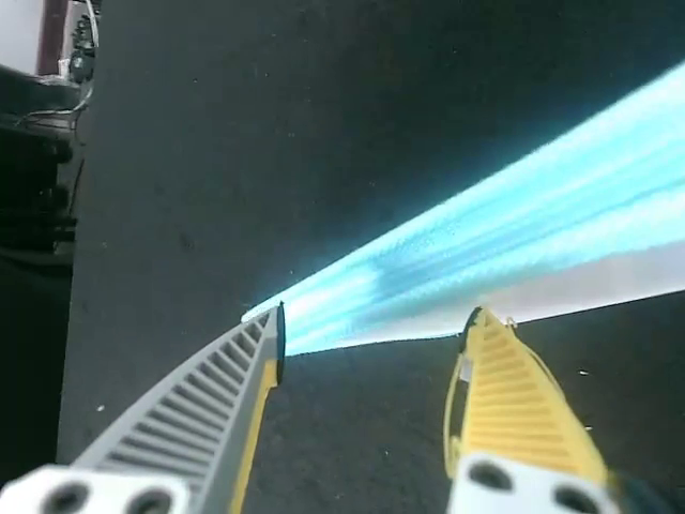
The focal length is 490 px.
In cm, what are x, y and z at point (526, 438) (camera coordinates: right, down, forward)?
(3.5, 3.3, 8.7)

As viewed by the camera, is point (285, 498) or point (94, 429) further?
point (94, 429)

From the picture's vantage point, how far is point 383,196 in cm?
31.1

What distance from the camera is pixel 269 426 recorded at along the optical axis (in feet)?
1.18

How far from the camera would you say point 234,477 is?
90mm

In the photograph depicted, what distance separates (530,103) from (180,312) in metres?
0.31

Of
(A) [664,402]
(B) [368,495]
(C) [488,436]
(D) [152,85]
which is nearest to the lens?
(C) [488,436]

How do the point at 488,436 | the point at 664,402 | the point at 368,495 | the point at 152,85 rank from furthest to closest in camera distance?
the point at 152,85 → the point at 368,495 → the point at 664,402 → the point at 488,436

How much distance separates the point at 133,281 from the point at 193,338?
0.316 ft

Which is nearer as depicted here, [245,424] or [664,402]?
[245,424]

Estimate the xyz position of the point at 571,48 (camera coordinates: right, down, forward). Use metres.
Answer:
(0.124, -0.104, 0.253)

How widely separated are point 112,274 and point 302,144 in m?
0.25

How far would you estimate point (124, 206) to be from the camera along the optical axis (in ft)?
1.54

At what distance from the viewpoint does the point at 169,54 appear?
44.0cm

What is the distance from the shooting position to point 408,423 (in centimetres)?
29.7

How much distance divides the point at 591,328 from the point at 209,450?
0.720 feet

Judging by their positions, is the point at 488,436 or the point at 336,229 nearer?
the point at 488,436

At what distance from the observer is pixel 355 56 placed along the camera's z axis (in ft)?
1.07

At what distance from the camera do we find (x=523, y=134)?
0.27 m

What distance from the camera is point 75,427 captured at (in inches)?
19.91

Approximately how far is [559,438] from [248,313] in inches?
12.10

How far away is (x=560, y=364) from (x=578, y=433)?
0.18 m

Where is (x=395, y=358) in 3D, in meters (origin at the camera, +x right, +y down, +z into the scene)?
(0.040, 0.067, 0.303)
